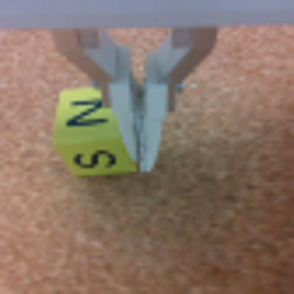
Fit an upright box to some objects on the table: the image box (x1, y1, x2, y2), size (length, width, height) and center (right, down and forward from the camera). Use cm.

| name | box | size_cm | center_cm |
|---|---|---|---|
| yellow letter cube | [52, 88, 136, 175] | [4.5, 3.9, 3.7] | [-3.2, -0.4, 19.2] |

